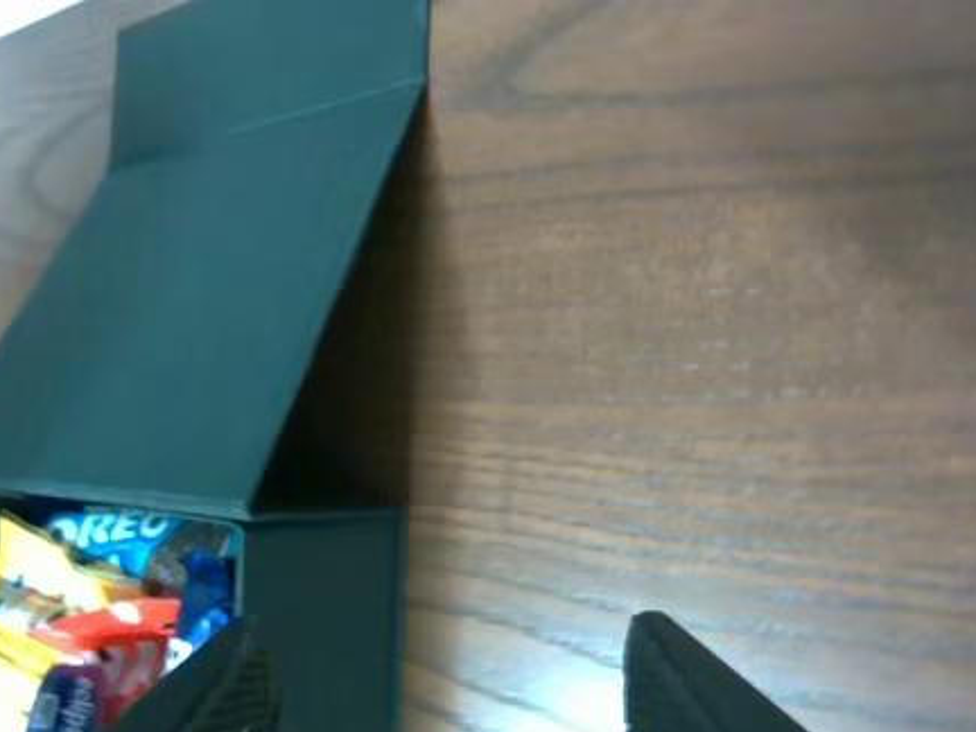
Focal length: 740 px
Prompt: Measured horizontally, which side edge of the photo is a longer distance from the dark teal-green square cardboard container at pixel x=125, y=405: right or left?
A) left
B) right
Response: B

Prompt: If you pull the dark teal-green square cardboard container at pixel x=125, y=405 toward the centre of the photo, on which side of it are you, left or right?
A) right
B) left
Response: A

